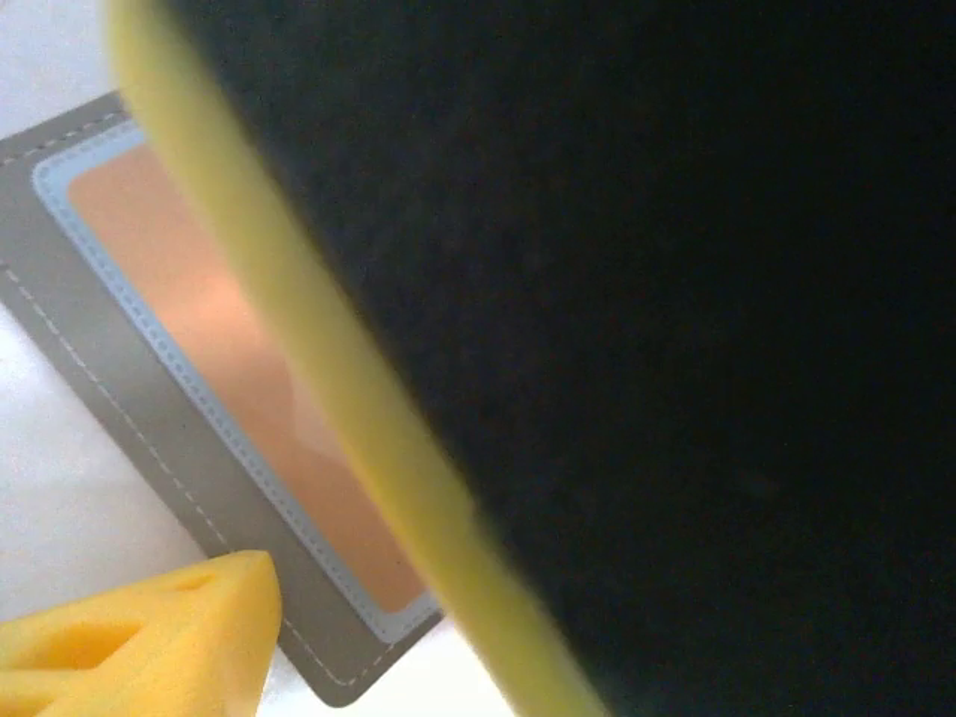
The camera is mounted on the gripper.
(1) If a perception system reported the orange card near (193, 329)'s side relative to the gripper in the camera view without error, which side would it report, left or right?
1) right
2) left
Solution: 2)
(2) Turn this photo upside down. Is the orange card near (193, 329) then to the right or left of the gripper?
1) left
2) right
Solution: 2)
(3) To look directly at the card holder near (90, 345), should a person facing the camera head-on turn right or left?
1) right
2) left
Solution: 1)
